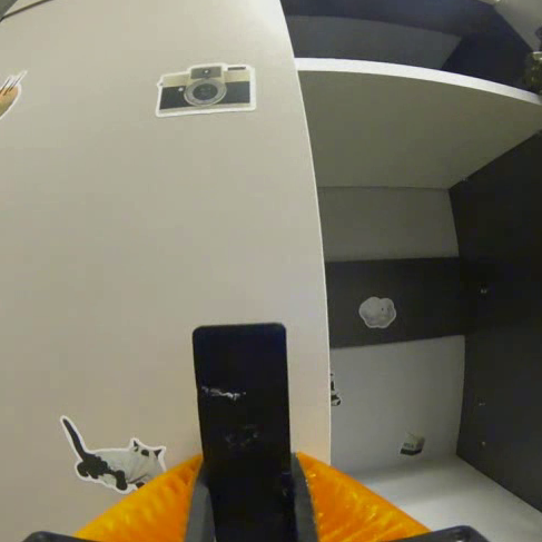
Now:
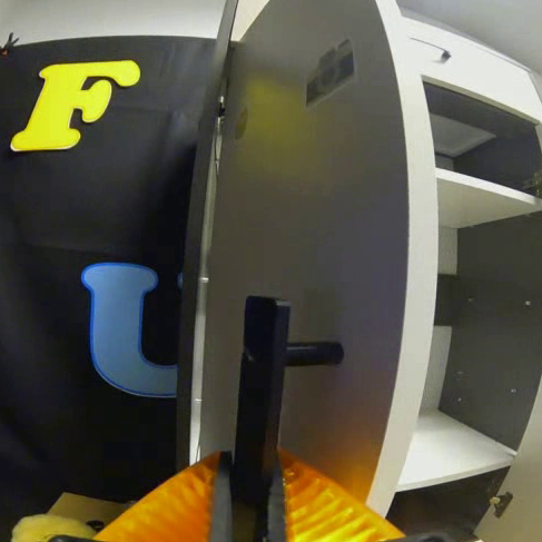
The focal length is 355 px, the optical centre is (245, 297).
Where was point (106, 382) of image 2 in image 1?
hidden
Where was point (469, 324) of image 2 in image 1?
[486, 330]
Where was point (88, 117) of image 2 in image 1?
out of view
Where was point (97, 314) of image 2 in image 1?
hidden
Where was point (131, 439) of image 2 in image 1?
hidden
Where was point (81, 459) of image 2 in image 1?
hidden
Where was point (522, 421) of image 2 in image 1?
out of view
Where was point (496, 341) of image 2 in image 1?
[533, 354]
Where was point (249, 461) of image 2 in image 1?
on the gripper
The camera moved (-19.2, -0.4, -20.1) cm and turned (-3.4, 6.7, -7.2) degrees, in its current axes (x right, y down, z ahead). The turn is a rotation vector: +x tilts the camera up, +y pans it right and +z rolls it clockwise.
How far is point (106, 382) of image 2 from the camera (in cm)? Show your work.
Same point in image 1: hidden, so can't triangulate
Depth by eye ~ 70.2 cm
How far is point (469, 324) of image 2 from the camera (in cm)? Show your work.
Same point in image 1: (486, 330)
Lens distortion: too large to triangulate
Depth by eye ~ 60.9 cm
